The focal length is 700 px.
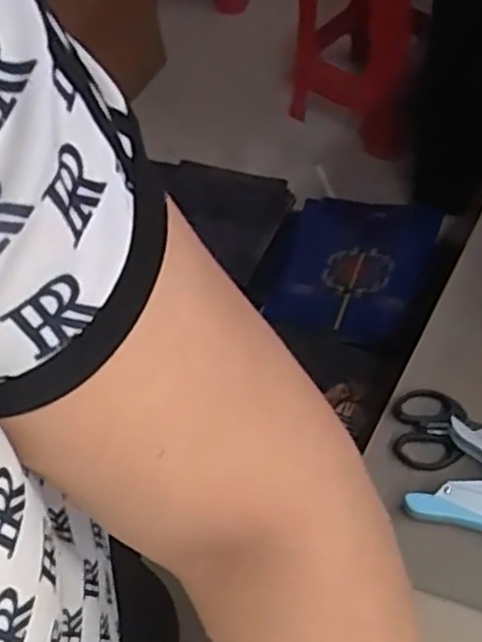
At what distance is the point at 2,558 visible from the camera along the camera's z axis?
0.507 ft

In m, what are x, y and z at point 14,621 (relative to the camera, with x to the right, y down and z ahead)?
(-0.053, 0.070, 0.157)

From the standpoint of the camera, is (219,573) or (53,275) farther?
(219,573)

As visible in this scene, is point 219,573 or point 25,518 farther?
point 219,573

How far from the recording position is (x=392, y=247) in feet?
5.41

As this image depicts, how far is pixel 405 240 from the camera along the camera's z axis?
1.62 meters

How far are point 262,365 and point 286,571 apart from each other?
0.234ft

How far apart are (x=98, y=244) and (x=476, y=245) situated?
22.07 inches

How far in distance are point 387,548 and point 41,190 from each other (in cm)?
18.1

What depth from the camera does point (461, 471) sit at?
49.5 centimetres

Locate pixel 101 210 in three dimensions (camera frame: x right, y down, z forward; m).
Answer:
(-0.031, -0.024, 0.167)

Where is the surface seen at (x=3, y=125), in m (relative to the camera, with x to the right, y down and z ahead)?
(-0.045, -0.036, 0.147)

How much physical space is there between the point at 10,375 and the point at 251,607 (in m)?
0.13

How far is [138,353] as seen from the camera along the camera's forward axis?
0.18m

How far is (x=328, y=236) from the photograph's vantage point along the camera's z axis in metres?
1.74

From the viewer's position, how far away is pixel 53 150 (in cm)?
15.5

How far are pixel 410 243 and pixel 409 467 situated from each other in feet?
3.83

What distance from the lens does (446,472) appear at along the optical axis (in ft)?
1.64

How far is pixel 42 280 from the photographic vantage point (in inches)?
6.13
